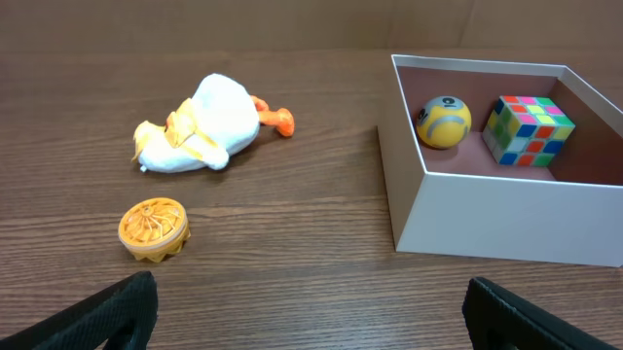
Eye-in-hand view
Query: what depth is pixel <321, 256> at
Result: 10.4 in.
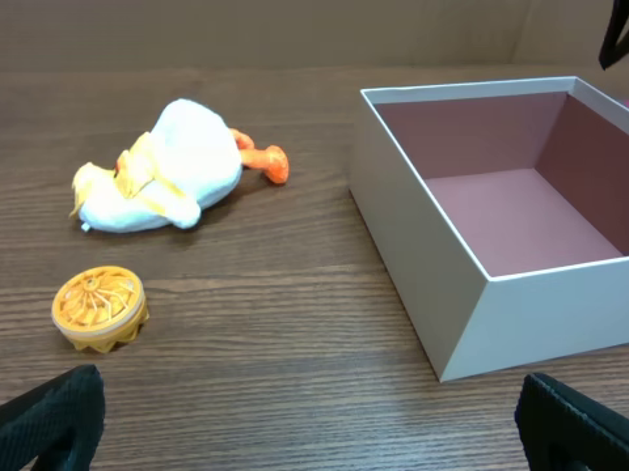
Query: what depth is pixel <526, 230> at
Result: 13.5 in.
